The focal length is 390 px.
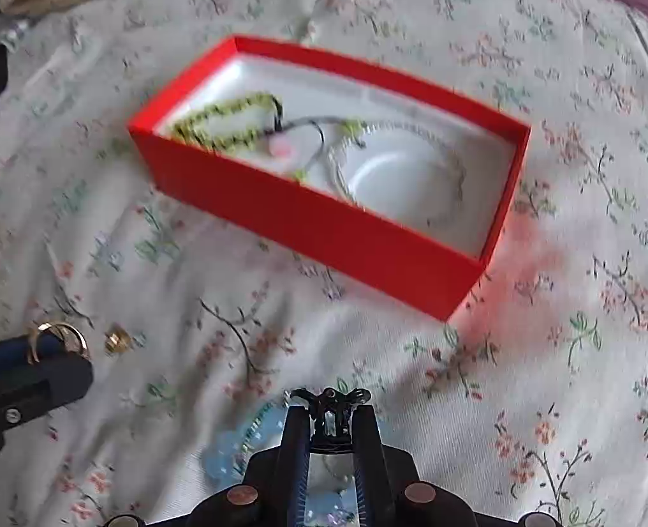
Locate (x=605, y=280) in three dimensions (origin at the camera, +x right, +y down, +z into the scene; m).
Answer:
(0.157, 0.004, 0.179)

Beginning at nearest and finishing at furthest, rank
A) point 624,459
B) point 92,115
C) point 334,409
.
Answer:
point 334,409
point 624,459
point 92,115

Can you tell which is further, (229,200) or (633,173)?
(633,173)

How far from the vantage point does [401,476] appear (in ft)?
0.252

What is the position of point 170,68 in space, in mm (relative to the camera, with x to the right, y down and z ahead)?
(-124, -164, 277)

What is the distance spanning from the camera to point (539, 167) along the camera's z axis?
0.216 meters

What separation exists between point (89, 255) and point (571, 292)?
0.265 m

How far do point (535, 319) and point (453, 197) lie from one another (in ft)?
0.233

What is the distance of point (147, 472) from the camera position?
14.8 cm

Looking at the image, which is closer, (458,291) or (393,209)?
(458,291)

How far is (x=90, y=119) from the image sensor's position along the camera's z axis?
0.261 meters

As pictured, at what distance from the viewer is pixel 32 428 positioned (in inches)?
6.07

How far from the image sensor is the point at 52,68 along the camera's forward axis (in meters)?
0.354

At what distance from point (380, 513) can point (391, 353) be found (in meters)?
0.107

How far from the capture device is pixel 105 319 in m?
0.183

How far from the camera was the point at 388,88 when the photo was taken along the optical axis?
0.194 meters

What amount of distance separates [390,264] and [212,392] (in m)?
0.097

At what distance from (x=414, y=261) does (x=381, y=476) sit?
0.296 ft

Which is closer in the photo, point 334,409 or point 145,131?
point 334,409

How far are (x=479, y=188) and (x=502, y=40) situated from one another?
201mm

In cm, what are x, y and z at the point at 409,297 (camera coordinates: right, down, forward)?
(3.8, 1.5, 17.4)

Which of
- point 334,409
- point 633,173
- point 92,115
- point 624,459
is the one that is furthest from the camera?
point 92,115

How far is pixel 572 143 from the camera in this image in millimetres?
222
